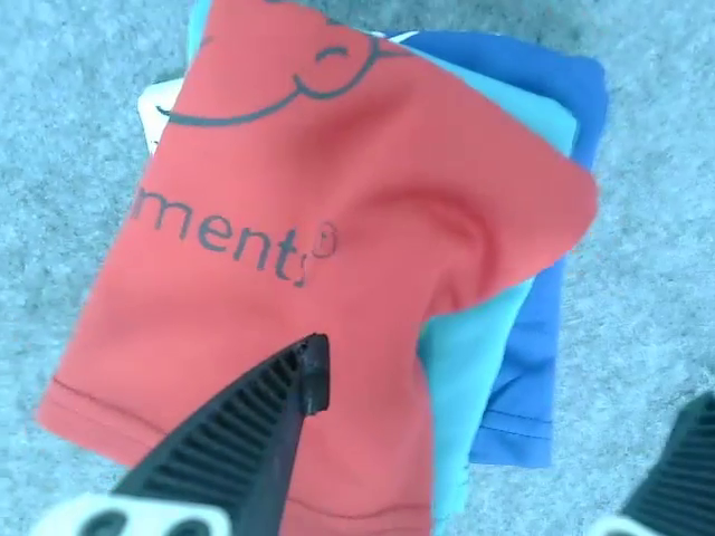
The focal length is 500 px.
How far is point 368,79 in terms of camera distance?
168mm

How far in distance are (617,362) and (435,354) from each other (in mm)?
111

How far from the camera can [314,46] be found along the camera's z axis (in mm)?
169

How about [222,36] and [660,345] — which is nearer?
[222,36]

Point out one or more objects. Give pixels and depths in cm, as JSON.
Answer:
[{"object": "blue shirt", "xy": [536, 324], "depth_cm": 19.0}, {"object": "folded red shirt", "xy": [314, 257], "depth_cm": 17.7}, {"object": "teal shirt", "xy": [469, 370], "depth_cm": 17.8}]

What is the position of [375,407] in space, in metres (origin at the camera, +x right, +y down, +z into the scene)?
(0.003, 0.048, 0.175)

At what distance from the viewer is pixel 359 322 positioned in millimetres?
175

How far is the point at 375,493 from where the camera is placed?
0.178 m

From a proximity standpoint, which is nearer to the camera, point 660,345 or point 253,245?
point 253,245

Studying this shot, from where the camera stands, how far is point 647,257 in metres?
0.227

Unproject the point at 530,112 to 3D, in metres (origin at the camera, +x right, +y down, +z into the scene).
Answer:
(0.056, -0.054, 0.175)

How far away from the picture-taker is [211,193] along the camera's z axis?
0.582 ft

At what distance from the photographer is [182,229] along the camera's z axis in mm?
180

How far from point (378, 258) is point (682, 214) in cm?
14.5

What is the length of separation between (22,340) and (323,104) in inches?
7.26

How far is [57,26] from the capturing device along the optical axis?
21.1 cm
